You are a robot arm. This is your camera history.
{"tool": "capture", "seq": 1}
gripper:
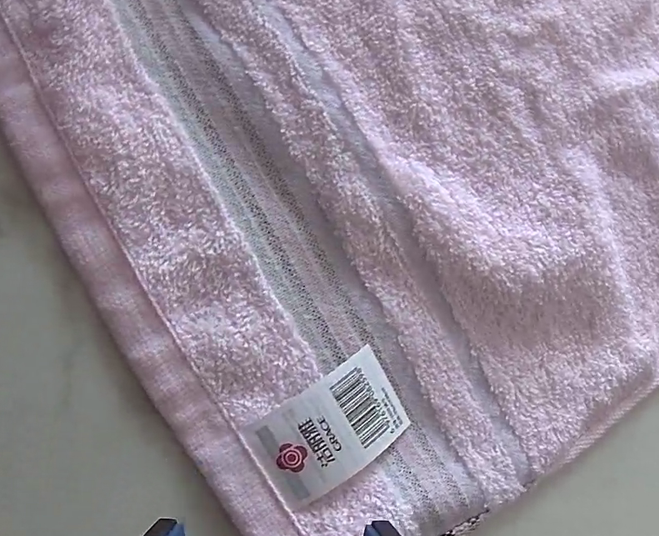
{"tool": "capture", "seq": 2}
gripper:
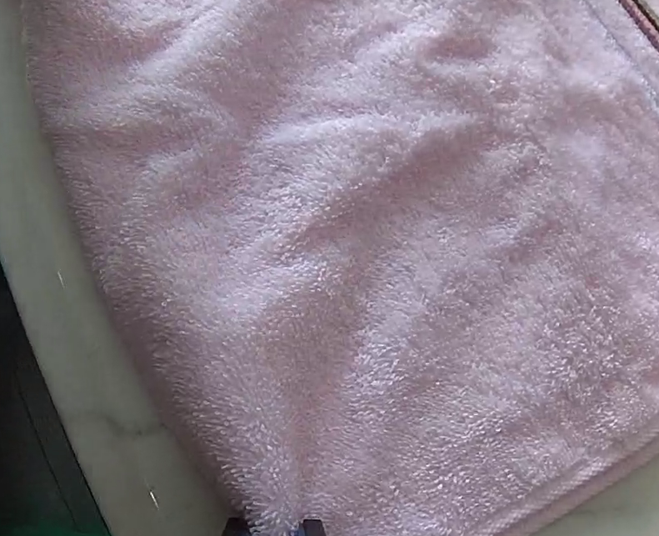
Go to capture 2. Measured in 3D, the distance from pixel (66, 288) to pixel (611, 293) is 15 cm.
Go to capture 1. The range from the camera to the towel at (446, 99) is 21 cm.
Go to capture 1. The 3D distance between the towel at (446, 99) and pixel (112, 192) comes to 11 cm.
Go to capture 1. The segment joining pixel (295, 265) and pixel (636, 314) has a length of 13 cm.
